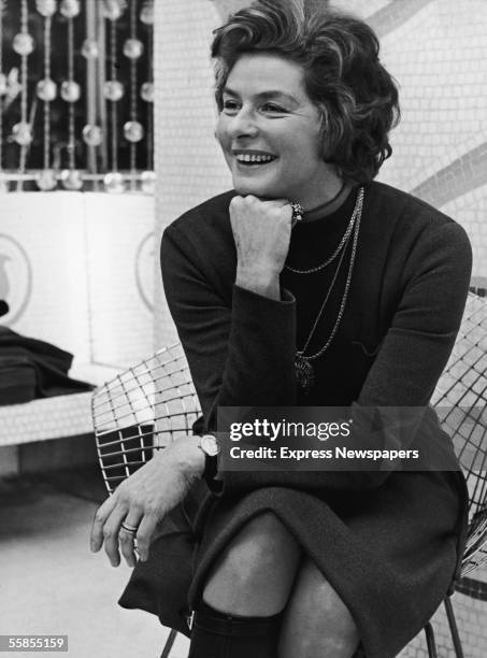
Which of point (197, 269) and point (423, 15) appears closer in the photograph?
point (197, 269)

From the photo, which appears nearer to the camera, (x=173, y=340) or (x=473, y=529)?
(x=473, y=529)

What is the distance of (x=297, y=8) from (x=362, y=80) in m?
0.18

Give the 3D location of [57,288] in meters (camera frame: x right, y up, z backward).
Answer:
(-0.76, 0.17, -4.29)

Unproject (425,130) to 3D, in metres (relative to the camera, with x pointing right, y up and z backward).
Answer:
(0.43, 0.47, -2.46)

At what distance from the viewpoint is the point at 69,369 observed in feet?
12.8

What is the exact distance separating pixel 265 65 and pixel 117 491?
790mm

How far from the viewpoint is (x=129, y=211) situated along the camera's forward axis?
448 centimetres

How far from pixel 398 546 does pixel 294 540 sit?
7.4 inches

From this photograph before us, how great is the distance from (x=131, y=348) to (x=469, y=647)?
235 centimetres

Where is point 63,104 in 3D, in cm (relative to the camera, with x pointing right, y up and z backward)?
(-84, 105, -488)

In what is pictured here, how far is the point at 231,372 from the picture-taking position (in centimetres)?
180

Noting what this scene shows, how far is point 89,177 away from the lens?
15.8ft

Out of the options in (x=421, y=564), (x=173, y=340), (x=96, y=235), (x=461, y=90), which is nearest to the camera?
(x=421, y=564)

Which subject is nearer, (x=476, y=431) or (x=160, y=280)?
(x=476, y=431)

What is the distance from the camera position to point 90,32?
4.87 meters

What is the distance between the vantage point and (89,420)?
3.80m

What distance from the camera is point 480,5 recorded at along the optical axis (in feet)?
7.64

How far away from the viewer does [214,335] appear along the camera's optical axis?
192 centimetres

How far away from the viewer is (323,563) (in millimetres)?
1618

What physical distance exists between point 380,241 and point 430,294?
18 centimetres

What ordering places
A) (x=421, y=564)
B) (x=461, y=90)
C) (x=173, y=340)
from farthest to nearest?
1. (x=173, y=340)
2. (x=461, y=90)
3. (x=421, y=564)

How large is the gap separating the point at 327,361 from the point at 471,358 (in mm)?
648
